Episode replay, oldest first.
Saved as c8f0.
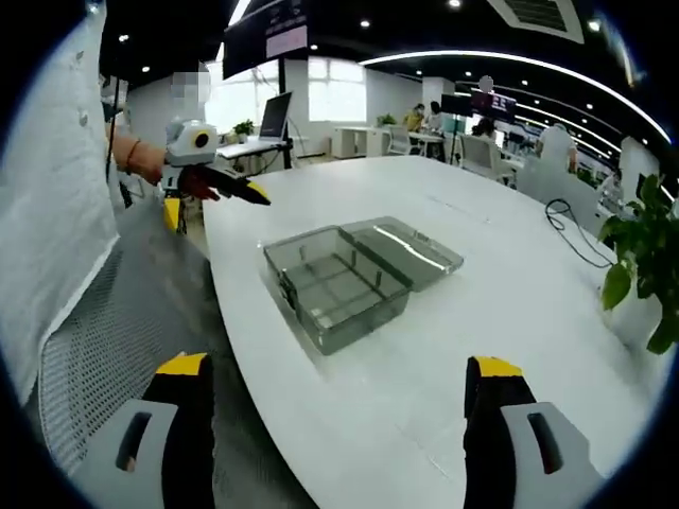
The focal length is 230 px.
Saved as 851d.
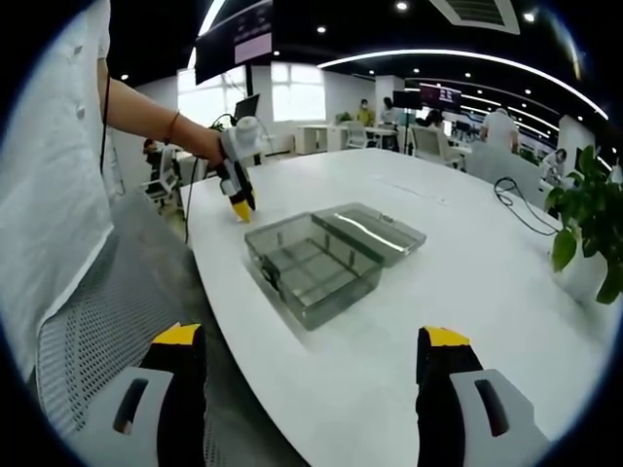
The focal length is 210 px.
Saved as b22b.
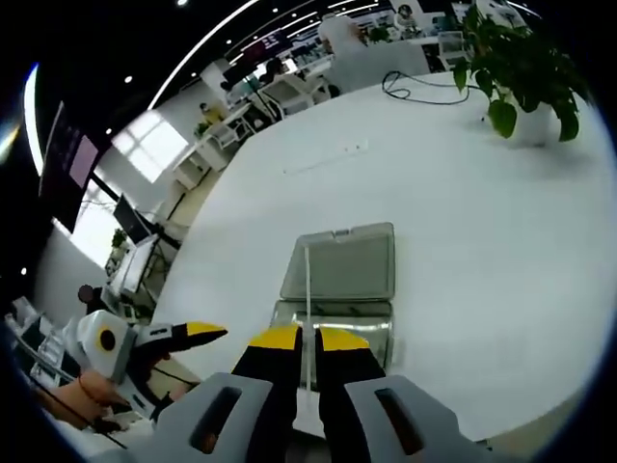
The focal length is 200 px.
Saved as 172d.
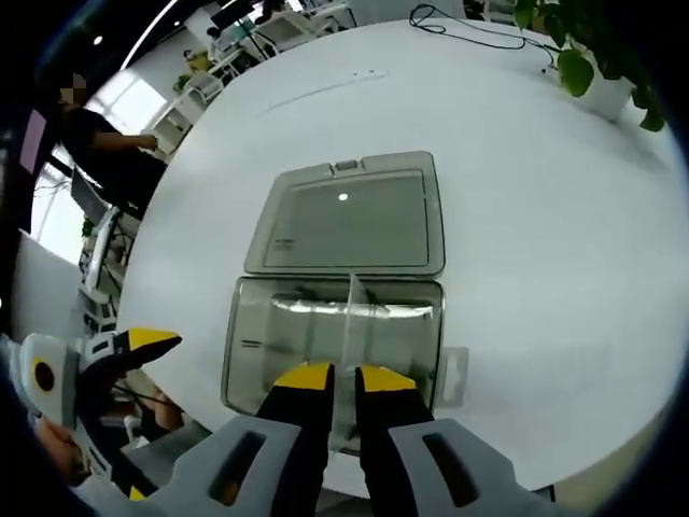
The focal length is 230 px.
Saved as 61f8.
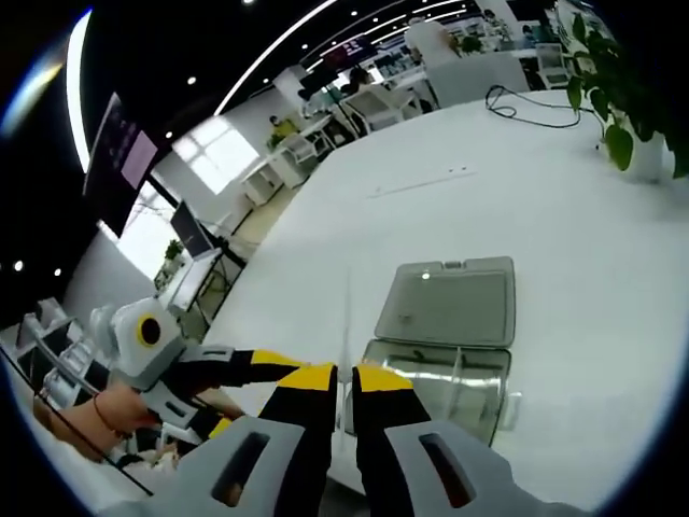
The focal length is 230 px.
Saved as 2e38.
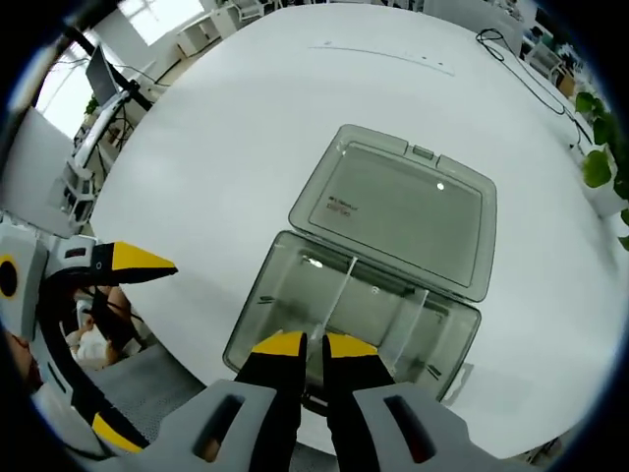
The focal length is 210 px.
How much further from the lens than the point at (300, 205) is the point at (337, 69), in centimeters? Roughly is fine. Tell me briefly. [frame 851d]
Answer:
By about 401 centimetres.
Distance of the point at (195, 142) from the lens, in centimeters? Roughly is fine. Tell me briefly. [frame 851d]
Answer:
I'd estimate 30 centimetres.
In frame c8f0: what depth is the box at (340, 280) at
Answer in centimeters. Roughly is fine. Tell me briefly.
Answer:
Depth: 30 centimetres.
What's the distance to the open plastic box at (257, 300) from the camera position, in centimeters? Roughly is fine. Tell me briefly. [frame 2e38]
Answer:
Roughly 15 centimetres from the viewpoint.
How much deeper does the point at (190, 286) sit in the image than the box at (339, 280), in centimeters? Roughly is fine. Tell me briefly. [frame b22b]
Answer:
It's 24 centimetres farther away.
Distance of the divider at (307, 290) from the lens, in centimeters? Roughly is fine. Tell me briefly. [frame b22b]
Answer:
Its depth is about 28 centimetres.
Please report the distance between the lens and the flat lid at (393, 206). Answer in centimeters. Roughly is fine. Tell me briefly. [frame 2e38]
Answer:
Maybe 16 centimetres.
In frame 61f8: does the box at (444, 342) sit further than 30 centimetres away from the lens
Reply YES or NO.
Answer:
NO
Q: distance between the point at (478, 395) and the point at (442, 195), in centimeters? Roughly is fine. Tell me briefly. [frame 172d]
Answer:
Estimated: 18 centimetres.
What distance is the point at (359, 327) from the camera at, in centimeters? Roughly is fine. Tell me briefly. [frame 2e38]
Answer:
About 16 centimetres from the camera.
